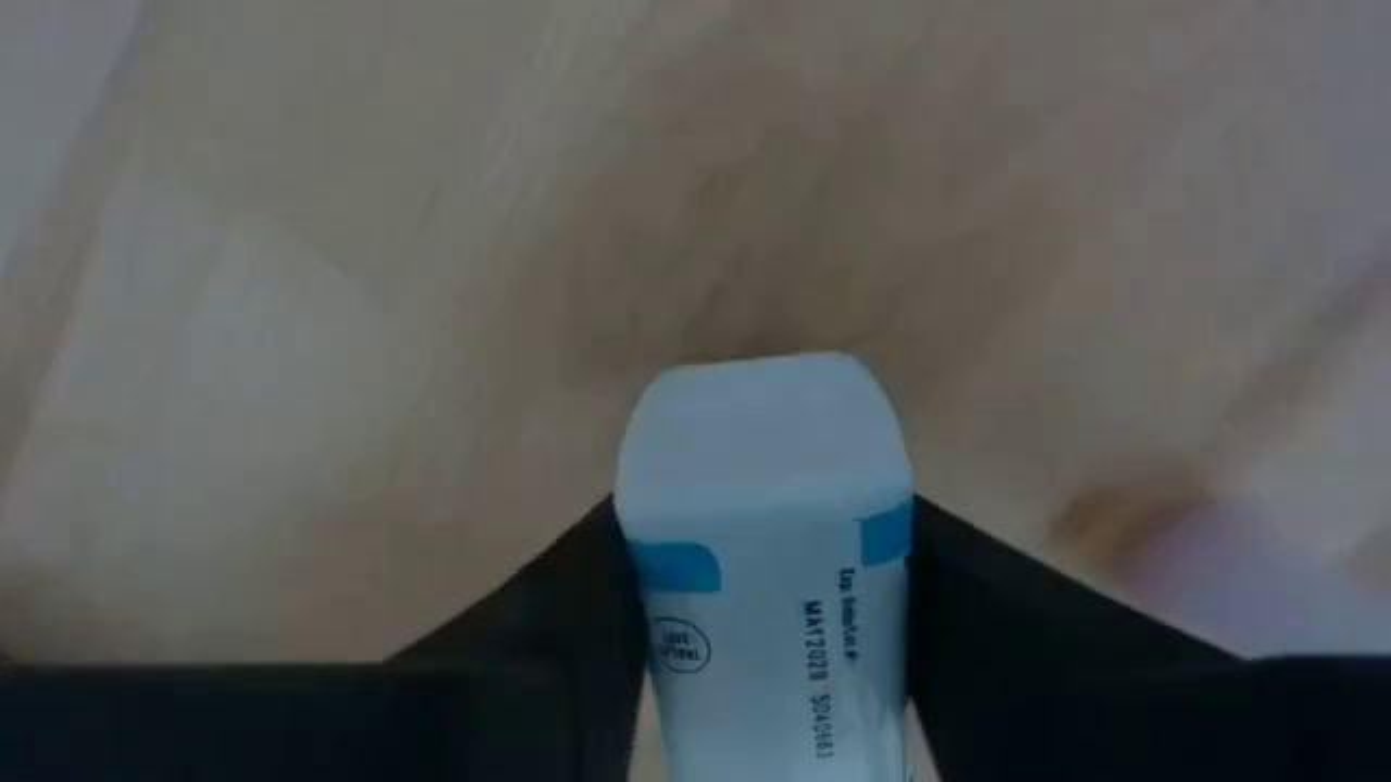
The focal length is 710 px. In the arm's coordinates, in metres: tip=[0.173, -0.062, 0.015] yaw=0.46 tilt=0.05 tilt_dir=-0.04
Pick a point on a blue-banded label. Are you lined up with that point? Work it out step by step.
Blue-banded label: at (759, 541)
Going straight down, the gripper lands at: (766, 520)
Gap right in the picture ≈ -0.005 m
Gap up in the picture ≈ 0.013 m (measured in the arm's xy plane; from this camera angle, the point appears below the landing spot)
Picture right, in the arm's axes = (cos(yaw), sin(yaw)) = (cos(0.46), sin(0.46)) = (0.896, 0.444)
Picture up, in the arm's axes = (-sin(yaw), cos(yaw)) = (-0.444, 0.896)
Move = gap right × picture right + gap up × picture up = -0.005 × (0.896, 0.444) + 0.013 × (-0.444, 0.896) = (-0.010, 0.009) m
Target = tip + move = (0.173, -0.062) + (-0.010, 0.009) = (0.163, -0.053) m
Length of the move = √((-0.010)² + 0.009²) = 0.013 m
Lined up (within 0.02 m)? 0.013 < 0.02, so yes
